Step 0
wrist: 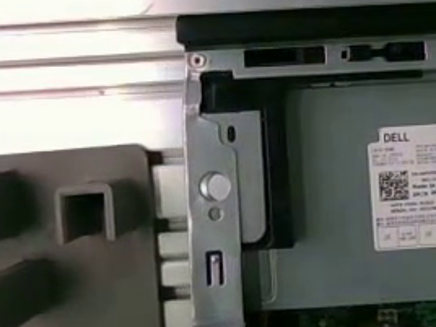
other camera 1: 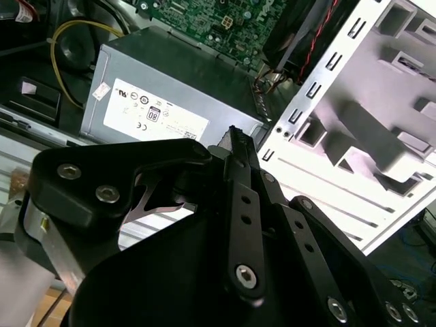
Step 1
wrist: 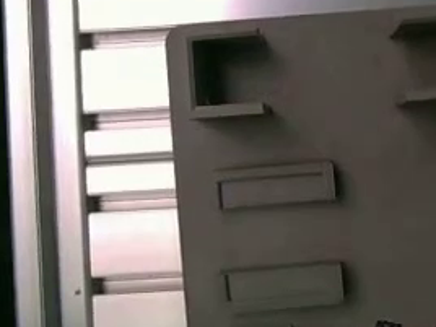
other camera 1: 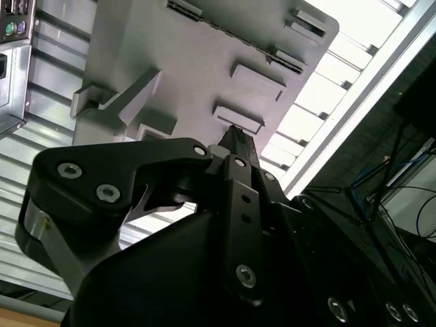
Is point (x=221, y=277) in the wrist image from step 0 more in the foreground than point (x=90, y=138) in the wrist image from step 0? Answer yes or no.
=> Yes
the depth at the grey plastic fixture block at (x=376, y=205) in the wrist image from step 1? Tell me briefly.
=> 12 in from the camera.
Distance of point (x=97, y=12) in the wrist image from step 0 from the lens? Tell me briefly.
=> Roughly 15 in from the viewpoint.
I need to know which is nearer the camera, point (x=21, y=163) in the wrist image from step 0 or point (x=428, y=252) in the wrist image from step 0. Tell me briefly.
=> Looks like point (x=428, y=252) in the wrist image from step 0.
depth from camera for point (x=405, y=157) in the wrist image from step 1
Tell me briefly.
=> 12 in.
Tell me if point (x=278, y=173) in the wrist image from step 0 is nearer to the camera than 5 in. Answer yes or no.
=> No
